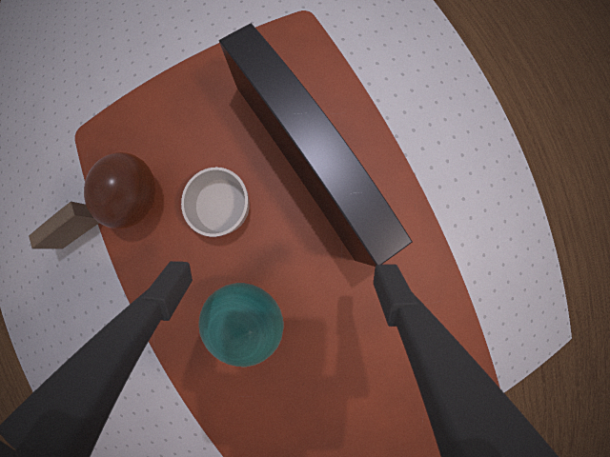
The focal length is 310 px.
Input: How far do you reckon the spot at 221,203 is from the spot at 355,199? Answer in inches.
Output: roughly 4.4 inches
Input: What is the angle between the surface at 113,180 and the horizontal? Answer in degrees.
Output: roughly 25 degrees
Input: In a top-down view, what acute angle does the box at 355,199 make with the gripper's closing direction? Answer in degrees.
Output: roughly 56 degrees
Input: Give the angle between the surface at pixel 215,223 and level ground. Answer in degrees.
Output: roughly 0 degrees
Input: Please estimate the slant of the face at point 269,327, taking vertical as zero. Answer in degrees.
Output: roughly 40 degrees
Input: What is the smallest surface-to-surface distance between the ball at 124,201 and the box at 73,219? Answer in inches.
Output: roughly 0.4 inches
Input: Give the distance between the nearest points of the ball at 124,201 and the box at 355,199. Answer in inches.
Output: roughly 3.5 inches
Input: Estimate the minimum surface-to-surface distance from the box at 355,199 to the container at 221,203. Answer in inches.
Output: roughly 1.4 inches
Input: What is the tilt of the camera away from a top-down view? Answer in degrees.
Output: roughly 3 degrees
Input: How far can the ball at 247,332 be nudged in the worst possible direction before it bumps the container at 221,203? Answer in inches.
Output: roughly 1.3 inches
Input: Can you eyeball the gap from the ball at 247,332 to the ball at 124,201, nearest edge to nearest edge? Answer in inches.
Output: roughly 3.0 inches
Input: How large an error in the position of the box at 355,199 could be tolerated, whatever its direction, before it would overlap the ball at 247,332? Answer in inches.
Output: roughly 2.4 inches
